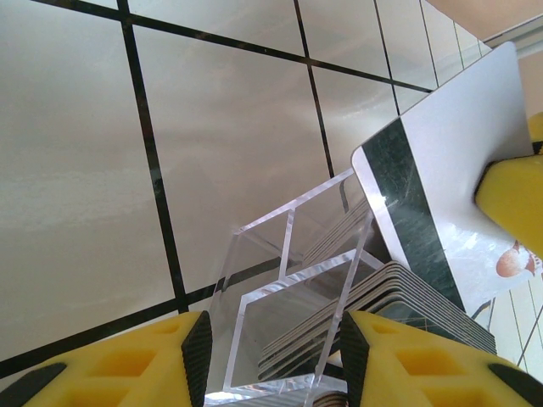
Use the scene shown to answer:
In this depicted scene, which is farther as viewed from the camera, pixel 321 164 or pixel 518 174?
pixel 321 164

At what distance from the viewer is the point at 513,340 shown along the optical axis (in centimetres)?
37.3

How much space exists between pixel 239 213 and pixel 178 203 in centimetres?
2.7

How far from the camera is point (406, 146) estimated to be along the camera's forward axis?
89 mm

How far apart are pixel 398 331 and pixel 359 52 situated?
0.654 feet

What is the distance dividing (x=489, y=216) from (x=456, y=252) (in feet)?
0.053

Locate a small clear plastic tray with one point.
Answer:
(289, 280)

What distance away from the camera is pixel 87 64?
104mm

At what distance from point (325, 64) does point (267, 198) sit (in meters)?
0.097

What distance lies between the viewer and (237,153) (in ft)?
0.460

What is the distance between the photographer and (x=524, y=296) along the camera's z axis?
0.435 m

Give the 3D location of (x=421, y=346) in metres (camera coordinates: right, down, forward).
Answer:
(0.032, 0.030, 0.070)

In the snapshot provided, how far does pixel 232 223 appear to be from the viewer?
5.24 inches

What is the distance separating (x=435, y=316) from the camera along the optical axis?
0.104 meters

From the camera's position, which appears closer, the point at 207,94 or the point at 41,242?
the point at 41,242

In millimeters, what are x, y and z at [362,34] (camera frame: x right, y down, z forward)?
(64, -118, 229)

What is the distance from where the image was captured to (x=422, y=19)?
31.6 centimetres
